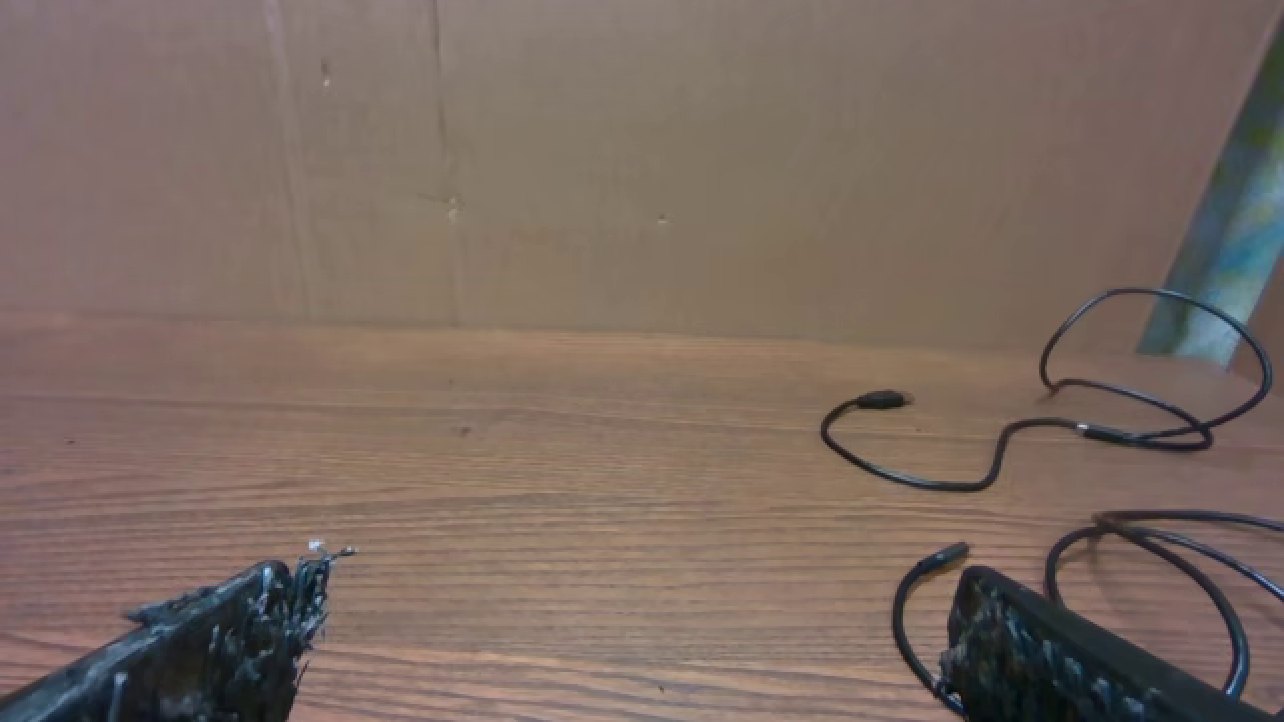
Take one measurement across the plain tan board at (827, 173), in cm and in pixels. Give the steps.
True size ≈ 64.6 cm
Edge pixels: (460, 173), (1206, 173)
Apparent size = 1206 - 460 = 746 px
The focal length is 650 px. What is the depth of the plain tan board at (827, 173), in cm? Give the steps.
Depth = focal length · true size / apparent size = 650 · 64.6 / 746 = 56.3 cm
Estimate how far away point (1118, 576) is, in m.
0.353
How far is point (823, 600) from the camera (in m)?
0.334
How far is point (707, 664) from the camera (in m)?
0.297
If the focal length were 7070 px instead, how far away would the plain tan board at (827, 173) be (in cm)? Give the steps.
Depth = focal length · true size / apparent size = 7070 · 64.6 / 746 = 612.2 cm
